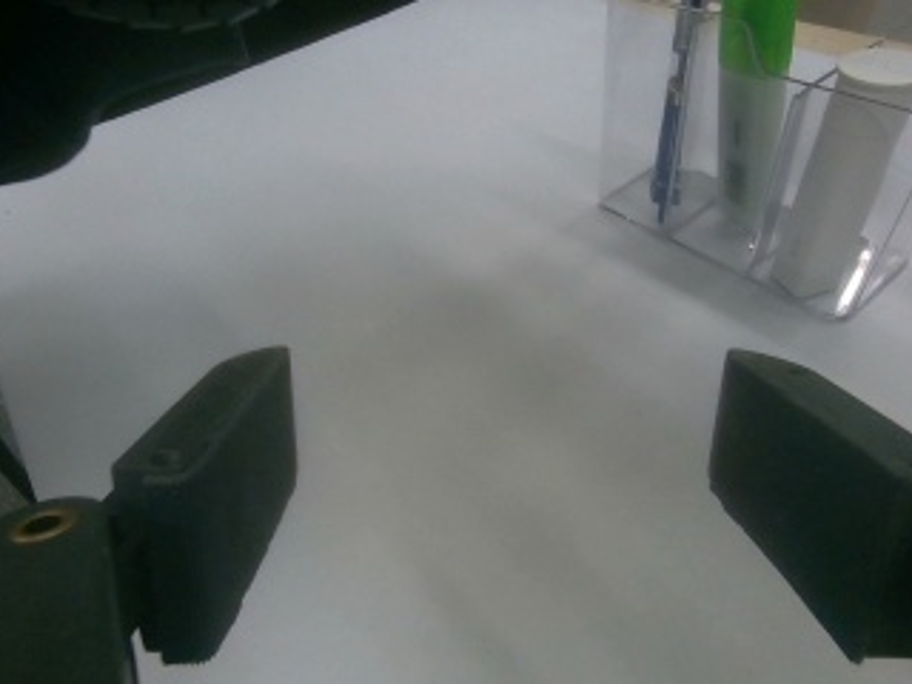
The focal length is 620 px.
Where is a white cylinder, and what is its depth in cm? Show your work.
Position in the image: (884, 75)
Endpoints: (795, 291), (894, 48)
Span in pixels = sqrt((894 - 795)^2 + (291 - 48)^2) = 262 px
Actual span ≈ 8.8 cm
Depth = focal length * actual span / span in pixels = 620 * 8.8 / 262 = 20.8 cm
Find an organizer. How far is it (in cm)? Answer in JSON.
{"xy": [796, 200], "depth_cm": 22.4}
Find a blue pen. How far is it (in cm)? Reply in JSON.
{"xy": [662, 192], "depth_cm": 27.3}
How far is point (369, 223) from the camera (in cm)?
32.3
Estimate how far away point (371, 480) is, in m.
0.216
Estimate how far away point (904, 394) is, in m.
0.215
